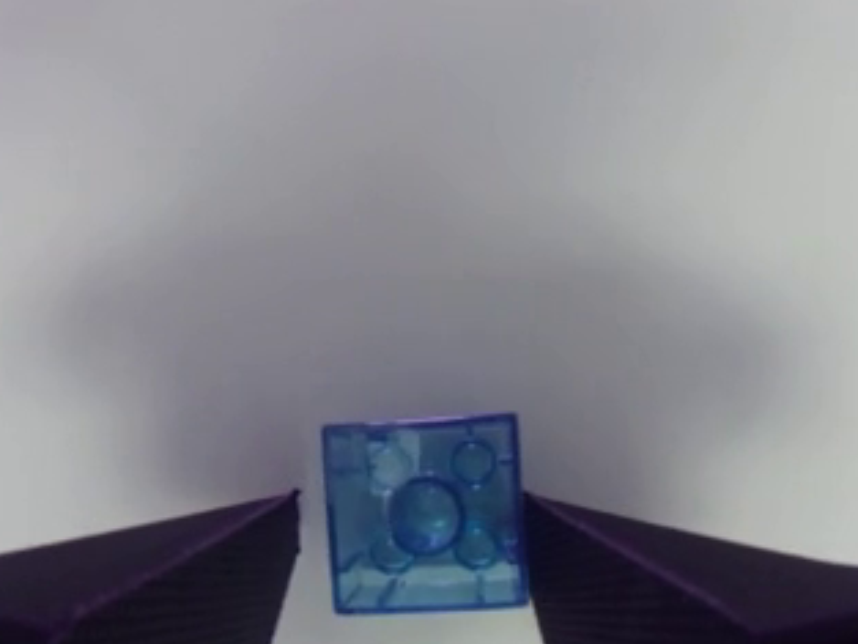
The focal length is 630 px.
(1) How wide does the translucent blue duplo brick measure? A rough figure will do.
Solution: 3 cm.
(2) Give the depth of the translucent blue duplo brick relative to the camera. A rough figure will do.
Solution: 10 cm.
